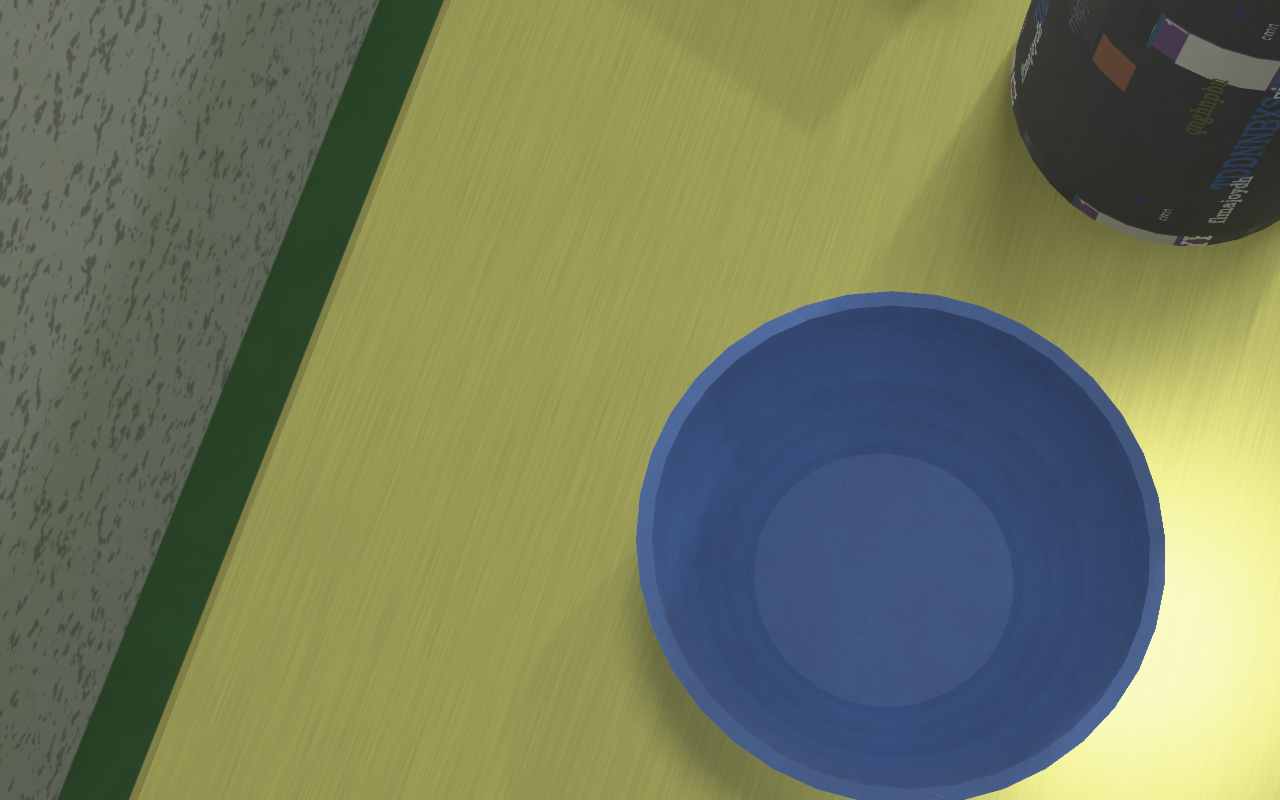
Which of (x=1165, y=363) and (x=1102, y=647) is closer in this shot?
(x=1102, y=647)

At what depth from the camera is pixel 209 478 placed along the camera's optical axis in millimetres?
1249

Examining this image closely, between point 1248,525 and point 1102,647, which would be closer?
point 1102,647

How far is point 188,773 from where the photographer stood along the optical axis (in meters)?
0.48

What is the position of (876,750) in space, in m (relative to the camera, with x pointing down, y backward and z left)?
(0.067, -0.472, -0.045)

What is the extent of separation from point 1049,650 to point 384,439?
141mm

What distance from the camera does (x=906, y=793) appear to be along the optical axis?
449mm

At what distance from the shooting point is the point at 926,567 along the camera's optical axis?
493 mm

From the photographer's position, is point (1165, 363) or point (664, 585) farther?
point (1165, 363)

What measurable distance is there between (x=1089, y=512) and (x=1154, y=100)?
82 mm

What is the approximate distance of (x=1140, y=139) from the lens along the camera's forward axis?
47.4 cm

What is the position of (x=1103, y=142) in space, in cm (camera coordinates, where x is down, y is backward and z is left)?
(-5.1, -48.5, -9.1)

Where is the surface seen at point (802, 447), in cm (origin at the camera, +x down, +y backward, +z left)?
(1.0, -49.7, -3.3)

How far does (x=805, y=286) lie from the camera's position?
0.52 m

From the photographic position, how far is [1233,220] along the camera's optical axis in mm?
501

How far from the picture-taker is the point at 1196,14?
42.5 cm

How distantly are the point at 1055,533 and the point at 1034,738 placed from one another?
47 mm

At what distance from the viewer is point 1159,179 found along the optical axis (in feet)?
1.59

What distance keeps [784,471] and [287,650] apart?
0.11 metres

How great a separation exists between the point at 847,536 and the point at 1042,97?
0.320 ft

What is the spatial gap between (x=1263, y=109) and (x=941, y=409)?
3.52 inches
